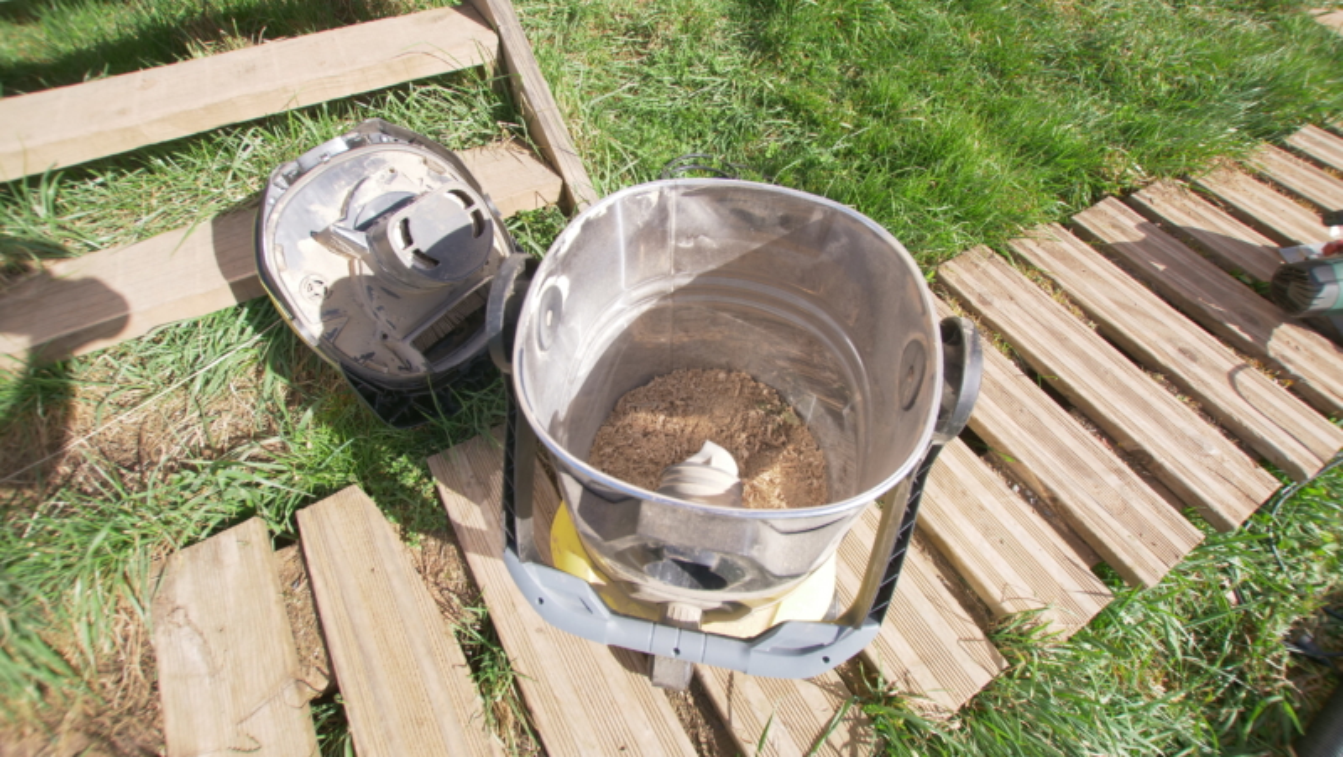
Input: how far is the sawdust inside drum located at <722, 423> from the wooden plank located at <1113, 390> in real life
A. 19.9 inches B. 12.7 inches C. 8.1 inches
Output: A
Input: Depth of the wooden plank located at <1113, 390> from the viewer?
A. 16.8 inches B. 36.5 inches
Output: B
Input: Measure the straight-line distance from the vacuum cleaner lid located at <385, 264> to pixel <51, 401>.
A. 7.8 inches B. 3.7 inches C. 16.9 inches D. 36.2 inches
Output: C
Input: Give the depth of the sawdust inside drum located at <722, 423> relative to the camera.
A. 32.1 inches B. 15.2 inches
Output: A
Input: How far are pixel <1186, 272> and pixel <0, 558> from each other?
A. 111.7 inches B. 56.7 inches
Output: B
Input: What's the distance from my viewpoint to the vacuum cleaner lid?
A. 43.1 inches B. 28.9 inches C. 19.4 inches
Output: B
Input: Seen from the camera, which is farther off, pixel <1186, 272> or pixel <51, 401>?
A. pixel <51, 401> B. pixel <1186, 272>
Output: B
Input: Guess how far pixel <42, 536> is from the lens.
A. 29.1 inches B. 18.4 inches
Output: A
